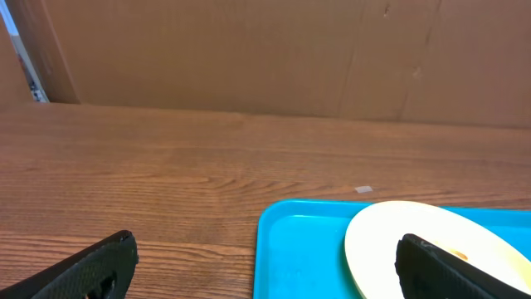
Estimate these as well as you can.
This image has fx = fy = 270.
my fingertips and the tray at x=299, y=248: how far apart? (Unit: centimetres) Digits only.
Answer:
22.0
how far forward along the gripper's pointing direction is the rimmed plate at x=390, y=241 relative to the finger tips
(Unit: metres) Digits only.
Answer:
0.163
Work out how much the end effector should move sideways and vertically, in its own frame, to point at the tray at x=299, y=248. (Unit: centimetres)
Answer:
3.7 to the right / 15.7 down
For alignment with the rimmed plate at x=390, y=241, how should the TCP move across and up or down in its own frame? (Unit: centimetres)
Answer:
14.4 to the right / 16.0 down
